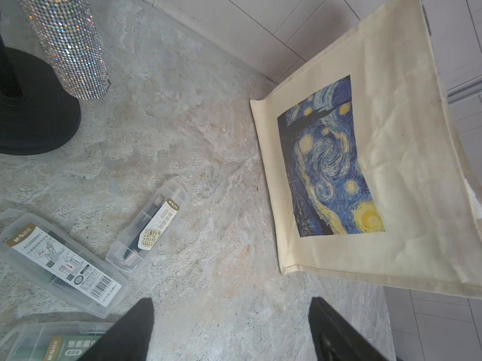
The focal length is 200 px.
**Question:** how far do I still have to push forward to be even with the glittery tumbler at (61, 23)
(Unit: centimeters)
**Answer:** Around 10.0 centimeters forward.

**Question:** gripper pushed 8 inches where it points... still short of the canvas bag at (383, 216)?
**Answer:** No.

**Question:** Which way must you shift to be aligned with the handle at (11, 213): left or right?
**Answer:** Going by the photo, left.

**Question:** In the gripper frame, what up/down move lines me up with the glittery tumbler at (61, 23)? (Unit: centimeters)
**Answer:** Shift 11.9 centimeters up.

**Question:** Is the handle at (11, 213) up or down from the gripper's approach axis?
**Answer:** Go down.

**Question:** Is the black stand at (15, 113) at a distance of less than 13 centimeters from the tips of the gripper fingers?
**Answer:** No.

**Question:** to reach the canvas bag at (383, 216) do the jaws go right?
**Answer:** Yes.

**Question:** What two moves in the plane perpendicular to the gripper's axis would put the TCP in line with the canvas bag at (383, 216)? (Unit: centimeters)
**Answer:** Shift 19.4 centimeters right and 5.8 centimeters down.

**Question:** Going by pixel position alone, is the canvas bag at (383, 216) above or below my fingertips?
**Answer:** In the frame, the canvas bag at (383, 216) is above the fingertips.

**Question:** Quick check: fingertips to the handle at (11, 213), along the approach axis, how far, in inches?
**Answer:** Approx. 4.3 inches.

